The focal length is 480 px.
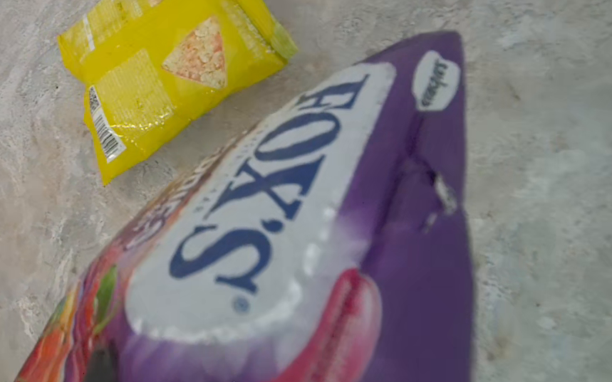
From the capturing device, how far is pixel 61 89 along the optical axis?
340 millimetres

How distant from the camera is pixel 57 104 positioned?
1.114 feet

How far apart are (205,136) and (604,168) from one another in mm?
191

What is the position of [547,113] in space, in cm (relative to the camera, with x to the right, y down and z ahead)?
(10.7, -3.8, 28.5)

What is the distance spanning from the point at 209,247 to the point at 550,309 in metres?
0.226

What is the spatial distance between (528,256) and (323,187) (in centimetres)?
21.7

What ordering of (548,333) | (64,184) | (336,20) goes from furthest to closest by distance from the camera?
(64,184)
(336,20)
(548,333)

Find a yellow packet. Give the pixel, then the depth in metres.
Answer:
[177, 60], 0.284 metres

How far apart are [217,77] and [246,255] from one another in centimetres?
21.5

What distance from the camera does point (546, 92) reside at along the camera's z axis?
286mm

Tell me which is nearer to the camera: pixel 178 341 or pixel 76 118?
pixel 178 341

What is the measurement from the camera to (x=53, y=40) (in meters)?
0.349

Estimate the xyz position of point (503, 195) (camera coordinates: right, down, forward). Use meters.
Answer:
(0.087, -0.001, 0.284)

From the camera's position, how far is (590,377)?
0.272 metres

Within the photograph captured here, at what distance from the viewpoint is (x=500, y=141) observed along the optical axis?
28.7 cm

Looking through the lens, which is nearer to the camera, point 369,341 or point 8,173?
point 369,341

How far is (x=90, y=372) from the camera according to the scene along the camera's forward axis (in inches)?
3.23

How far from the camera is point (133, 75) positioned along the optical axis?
0.284 metres
